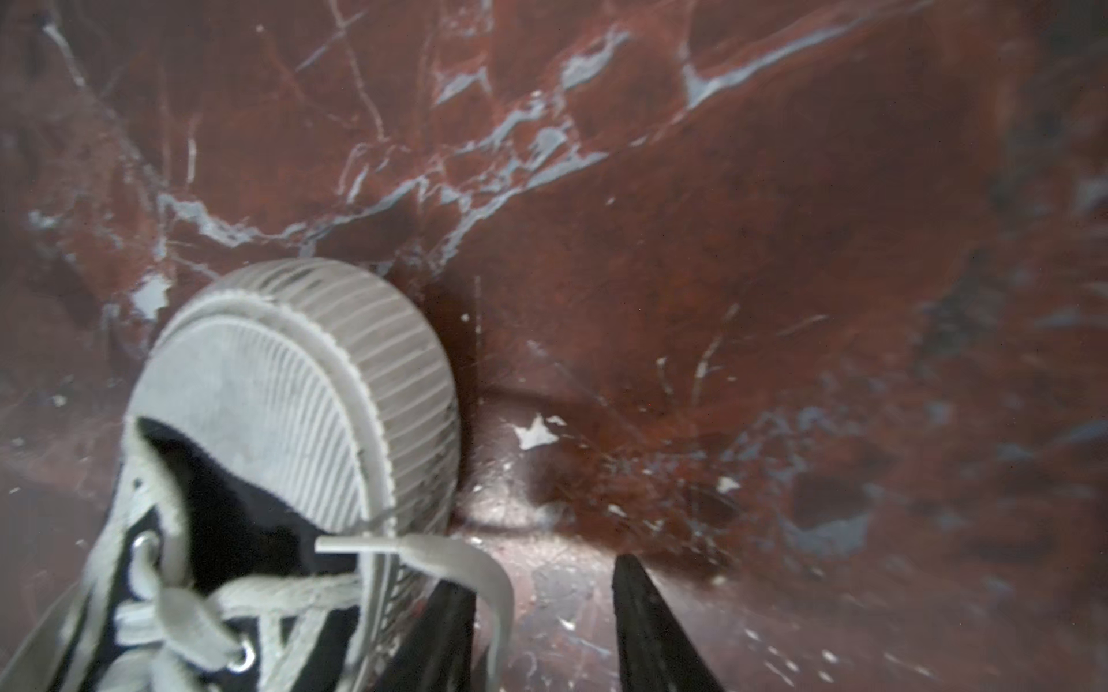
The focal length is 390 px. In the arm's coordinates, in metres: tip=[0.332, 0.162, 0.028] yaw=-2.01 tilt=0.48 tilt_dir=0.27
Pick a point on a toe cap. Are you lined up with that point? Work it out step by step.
Toe cap: at (281, 407)
Where the gripper would land: (559, 525)
Gap right in the picture ≈ -0.050 m
Gap up in the picture ≈ 0.039 m
Picture right, in the arm's axes = (cos(yaw), sin(yaw)) = (cos(-2.01), sin(-2.01)) = (-0.425, -0.905)
Picture up, in the arm's axes = (-sin(yaw), cos(yaw)) = (0.905, -0.425)
Move = gap right · picture right + gap up · picture up = -0.050 · (-0.425, -0.905) + 0.039 · (0.905, -0.425) = (0.057, 0.029) m
Target = tip + move = (0.332, 0.162) + (0.057, 0.029) = (0.389, 0.191) m
Distance to move = √(0.057² + 0.029²) = 0.064 m
Lined up (within 0.02 m)? 0.064 ≥ 0.02, so no
